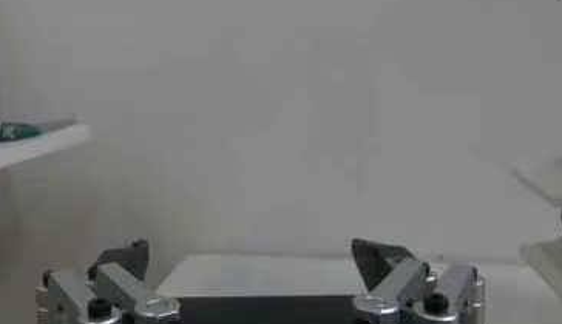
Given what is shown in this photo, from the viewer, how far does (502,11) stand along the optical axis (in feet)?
2.08

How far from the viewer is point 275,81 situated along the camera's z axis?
704mm

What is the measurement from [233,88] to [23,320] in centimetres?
58.0

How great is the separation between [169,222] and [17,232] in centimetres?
29.3

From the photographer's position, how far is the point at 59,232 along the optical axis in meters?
0.83

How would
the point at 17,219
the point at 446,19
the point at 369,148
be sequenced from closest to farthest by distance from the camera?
the point at 446,19 → the point at 369,148 → the point at 17,219

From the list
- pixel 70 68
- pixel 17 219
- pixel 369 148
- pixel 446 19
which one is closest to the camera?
pixel 446 19

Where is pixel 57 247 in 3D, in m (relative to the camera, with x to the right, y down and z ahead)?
(-0.380, 0.146, 0.838)

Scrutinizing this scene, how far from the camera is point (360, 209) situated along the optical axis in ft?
2.37

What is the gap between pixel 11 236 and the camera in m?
0.85

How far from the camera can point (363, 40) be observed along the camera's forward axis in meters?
0.67

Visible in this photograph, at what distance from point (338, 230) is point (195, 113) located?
0.867ft

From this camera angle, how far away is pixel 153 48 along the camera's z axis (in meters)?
0.73

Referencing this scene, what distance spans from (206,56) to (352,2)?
0.21m

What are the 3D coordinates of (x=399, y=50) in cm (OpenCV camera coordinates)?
(15.0, -14.5, 66.6)

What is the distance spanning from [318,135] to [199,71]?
7.58 inches

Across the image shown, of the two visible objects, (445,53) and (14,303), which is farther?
(14,303)

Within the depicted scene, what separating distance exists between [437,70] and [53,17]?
571 mm

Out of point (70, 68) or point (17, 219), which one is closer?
point (70, 68)

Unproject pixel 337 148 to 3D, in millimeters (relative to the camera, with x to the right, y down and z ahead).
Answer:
(75, -19, 709)

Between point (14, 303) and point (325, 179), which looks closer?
point (325, 179)

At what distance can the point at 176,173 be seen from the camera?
763 millimetres

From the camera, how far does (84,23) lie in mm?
741
